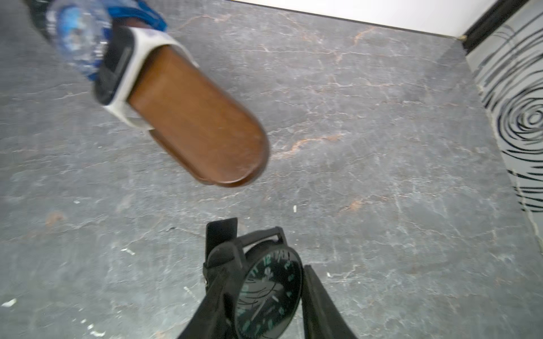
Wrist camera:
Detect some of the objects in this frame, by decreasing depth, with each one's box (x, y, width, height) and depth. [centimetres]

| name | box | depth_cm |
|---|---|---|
| blue wristwatch | [46, 0, 121, 81] | 11.2 |
| brown wooden watch stand | [128, 46, 141, 141] | 11.0 |
| white smartwatch | [94, 26, 105, 105] | 10.9 |

